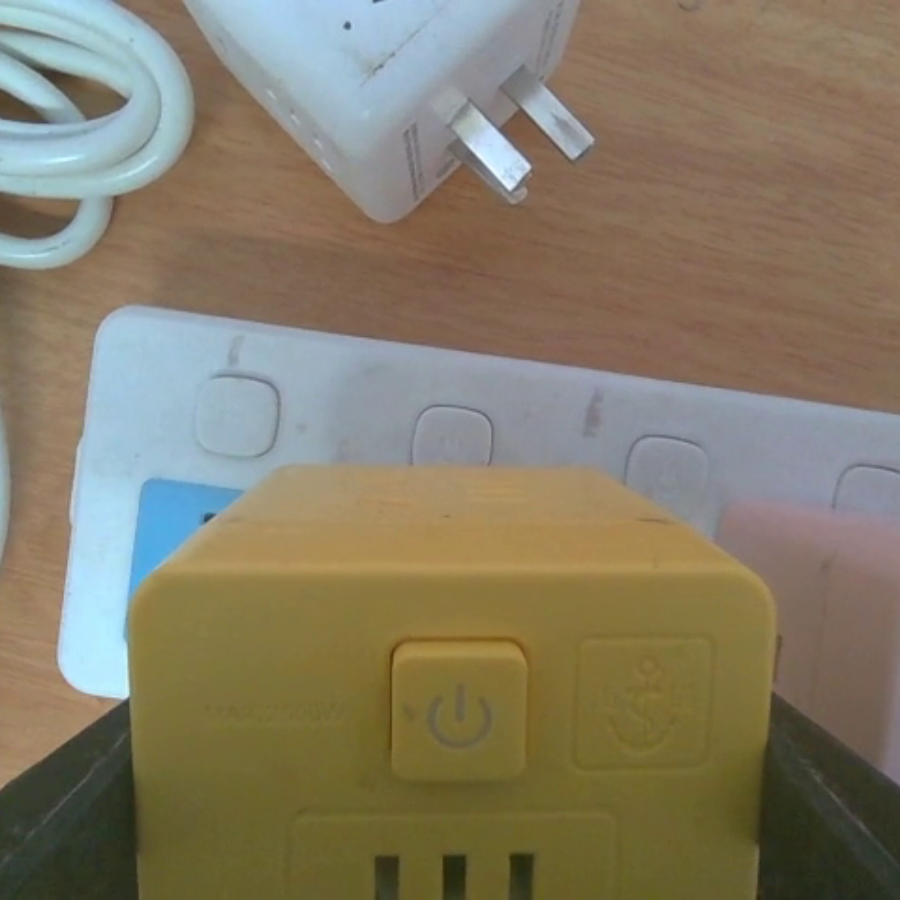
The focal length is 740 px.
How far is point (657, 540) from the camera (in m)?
0.076
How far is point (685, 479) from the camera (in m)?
0.145
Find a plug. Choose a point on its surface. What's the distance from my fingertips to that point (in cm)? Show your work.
Where the fingertips would meet: at (453, 705), depth ~ 9.5 cm
Plug: at (419, 683), depth ~ 6.4 cm
Forward = object depth - fingertip depth = 6.4 - 9.5 = -3.1 cm
Right of the fingertips ~ -0.3 cm
Down from the fingertips ~ -1.3 cm
Distance = sqrt(forward**2 + right**2 + down**2) = sqrt((-3.1)**2 + (-0.3)**2 + (-1.3)**2) = 3.4 cm
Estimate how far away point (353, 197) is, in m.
0.157
